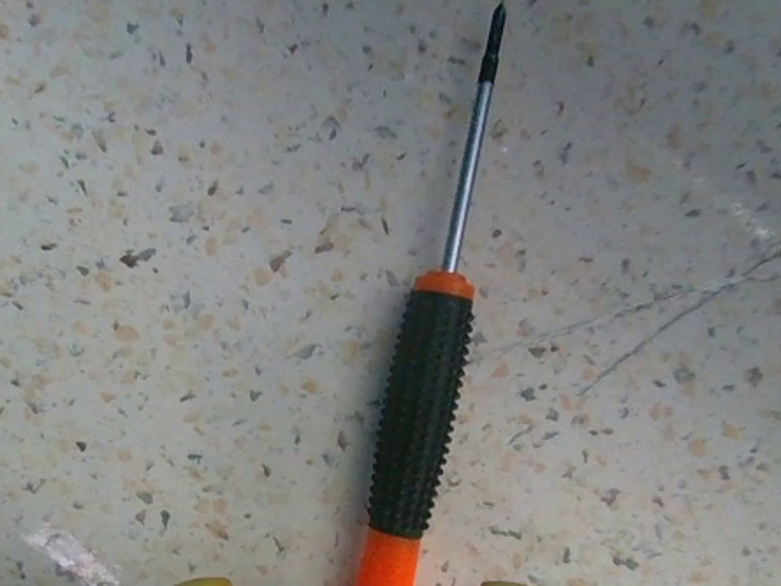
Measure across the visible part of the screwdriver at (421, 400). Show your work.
Real span ~ 1.2 cm
Edges: (386, 392), (455, 408)
Span in the image = sqrt((455 - 386)**2 + (408 - 392)**2) = 71 px
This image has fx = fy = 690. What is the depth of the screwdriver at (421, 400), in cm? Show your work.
Depth = focal length * real span / span in the image = 690 * 1.2 / 71 = 11.7 cm
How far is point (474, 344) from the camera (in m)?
0.129
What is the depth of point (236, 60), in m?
0.126
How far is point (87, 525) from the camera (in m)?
0.126
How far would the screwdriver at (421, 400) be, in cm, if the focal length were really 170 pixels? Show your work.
Depth = focal length * real span / span in the image = 170 * 1.2 / 71 = 2.9 cm
